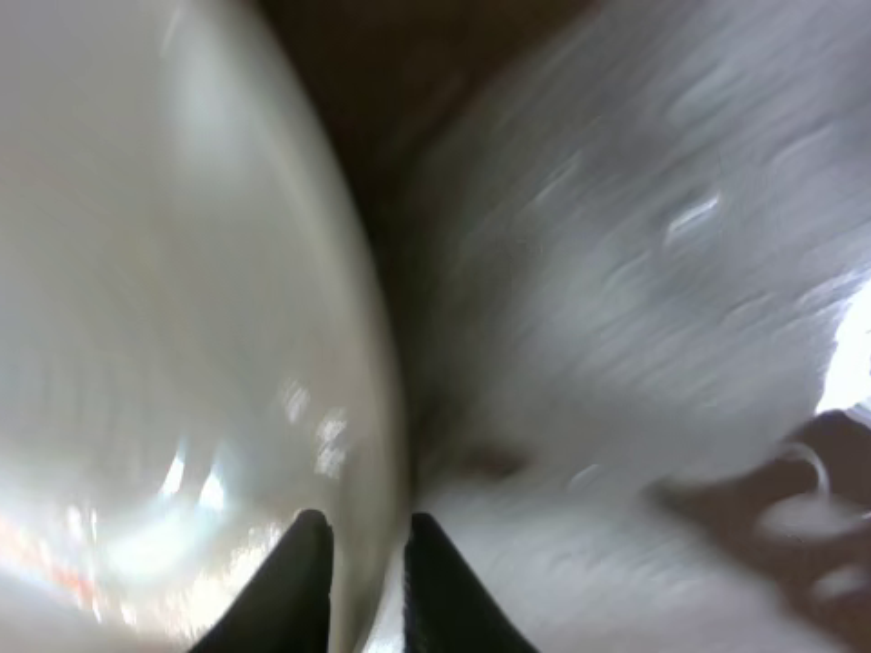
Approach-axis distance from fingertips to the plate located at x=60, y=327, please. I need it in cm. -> 3.0
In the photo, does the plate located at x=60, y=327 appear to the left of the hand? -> Yes
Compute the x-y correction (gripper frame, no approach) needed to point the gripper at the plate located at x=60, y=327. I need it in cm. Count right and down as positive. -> (-5.8, -2.4)
